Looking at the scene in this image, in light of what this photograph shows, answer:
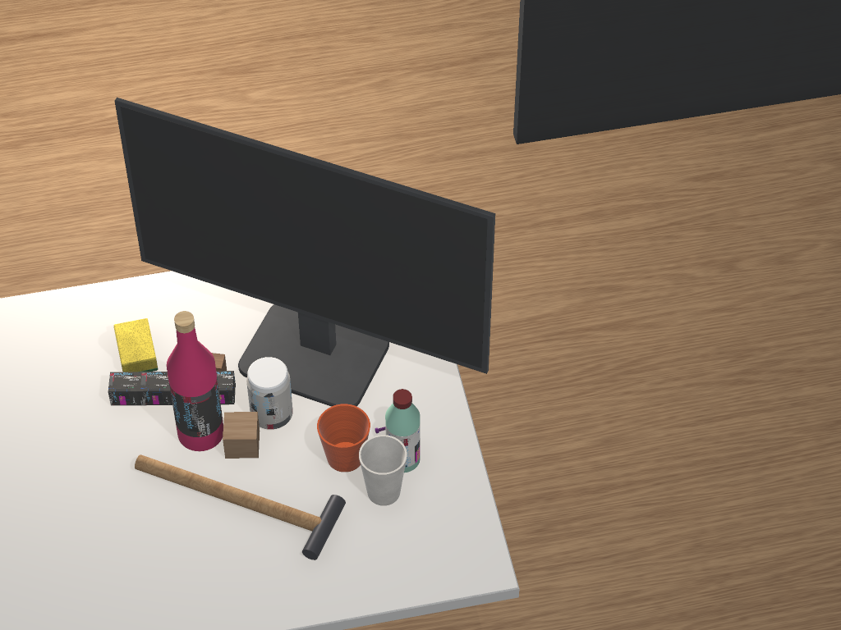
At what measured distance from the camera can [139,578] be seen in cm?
314.6

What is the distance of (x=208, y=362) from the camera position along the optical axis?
3152 millimetres

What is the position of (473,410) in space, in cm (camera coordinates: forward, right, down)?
(411.0, 10.7, 19.4)

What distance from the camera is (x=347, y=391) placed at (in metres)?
3.356

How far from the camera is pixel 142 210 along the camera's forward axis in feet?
10.769

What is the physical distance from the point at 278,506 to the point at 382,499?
0.164 meters

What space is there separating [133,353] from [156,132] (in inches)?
17.30

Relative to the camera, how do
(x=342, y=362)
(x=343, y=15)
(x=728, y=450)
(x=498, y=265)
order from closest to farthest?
(x=342, y=362) < (x=728, y=450) < (x=498, y=265) < (x=343, y=15)

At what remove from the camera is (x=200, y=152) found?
3105 millimetres

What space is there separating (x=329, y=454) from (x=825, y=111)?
1890 mm

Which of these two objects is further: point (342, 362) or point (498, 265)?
point (498, 265)

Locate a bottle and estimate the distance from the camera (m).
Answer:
[405, 426], 3.171 m

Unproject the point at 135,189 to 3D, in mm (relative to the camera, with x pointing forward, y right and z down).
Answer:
(3246, -457, -202)

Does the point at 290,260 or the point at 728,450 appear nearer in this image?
the point at 290,260

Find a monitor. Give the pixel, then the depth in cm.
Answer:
[311, 251], 318.5 cm

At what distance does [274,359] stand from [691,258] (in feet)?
4.521

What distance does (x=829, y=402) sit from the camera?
13.525 ft

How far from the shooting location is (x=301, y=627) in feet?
10.147

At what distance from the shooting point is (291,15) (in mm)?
4825
